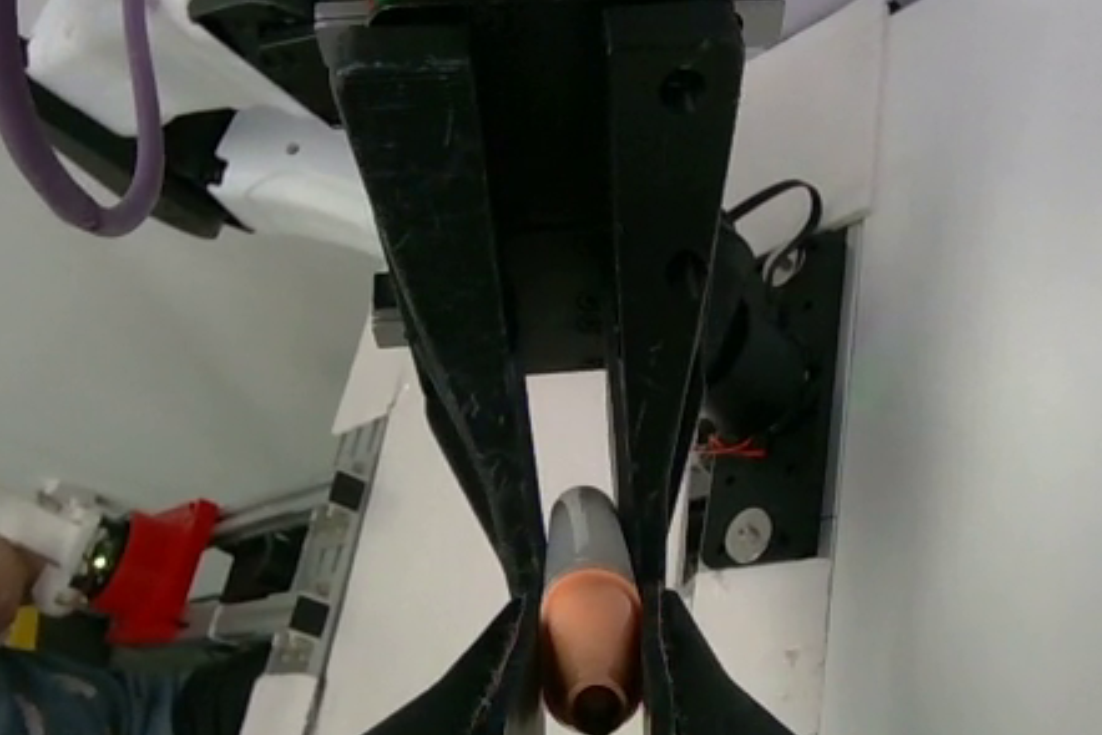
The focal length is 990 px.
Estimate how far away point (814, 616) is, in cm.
46.7
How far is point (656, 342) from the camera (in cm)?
18.8
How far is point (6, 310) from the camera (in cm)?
134.7
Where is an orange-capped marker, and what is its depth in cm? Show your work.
Location: (592, 596)
Edge pixels: (542, 611), (639, 611)
Apparent size = 639 - 542 = 97 px
Real size ≈ 1.4 cm
Distance = focal length × real size / apparent size = 990 × 1.4 / 97 = 14.3 cm
